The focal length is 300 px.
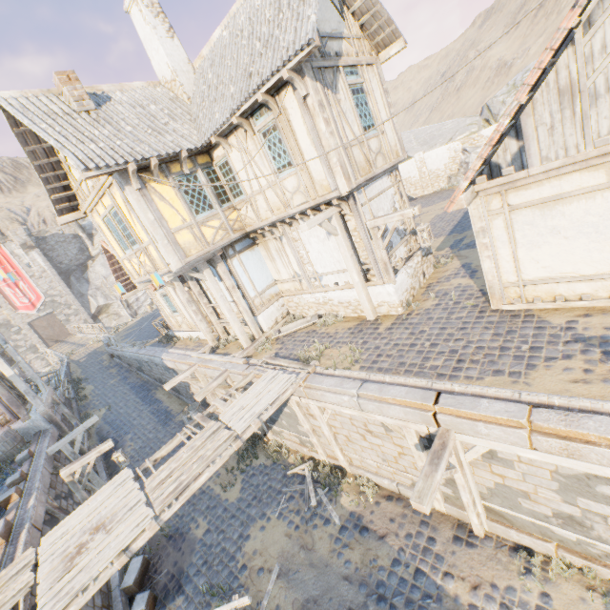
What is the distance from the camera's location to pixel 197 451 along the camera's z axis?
7168mm

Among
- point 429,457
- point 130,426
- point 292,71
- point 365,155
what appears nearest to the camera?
point 429,457

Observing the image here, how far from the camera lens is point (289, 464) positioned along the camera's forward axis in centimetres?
1038

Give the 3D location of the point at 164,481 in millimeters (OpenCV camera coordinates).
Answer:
(-3083, 3877, 6688)

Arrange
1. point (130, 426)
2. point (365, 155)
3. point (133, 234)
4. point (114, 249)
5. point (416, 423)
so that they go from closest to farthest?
point (416, 423) → point (365, 155) → point (133, 234) → point (114, 249) → point (130, 426)

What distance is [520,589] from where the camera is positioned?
5.55 meters

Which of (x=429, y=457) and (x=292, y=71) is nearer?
(x=429, y=457)

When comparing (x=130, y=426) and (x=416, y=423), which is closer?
(x=416, y=423)

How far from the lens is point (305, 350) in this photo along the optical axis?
996 cm

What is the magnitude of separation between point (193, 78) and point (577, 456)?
48.4ft

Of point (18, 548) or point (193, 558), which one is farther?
point (193, 558)

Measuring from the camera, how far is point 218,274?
12.0 meters

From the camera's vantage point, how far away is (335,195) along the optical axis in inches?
320

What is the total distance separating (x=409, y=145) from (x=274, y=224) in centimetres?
2436

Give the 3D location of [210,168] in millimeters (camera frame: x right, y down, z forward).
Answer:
(-3192, -4603, 10266)

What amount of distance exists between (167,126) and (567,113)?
10317 millimetres

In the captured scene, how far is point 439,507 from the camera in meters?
7.14

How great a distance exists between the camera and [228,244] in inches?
441

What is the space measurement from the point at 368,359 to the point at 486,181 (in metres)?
4.82

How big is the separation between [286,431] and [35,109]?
12.1m

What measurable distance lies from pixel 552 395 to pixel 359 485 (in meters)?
5.76

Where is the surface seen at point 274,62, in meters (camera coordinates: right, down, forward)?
(-0.69, -5.55, 6.98)

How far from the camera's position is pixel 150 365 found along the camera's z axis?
18094mm
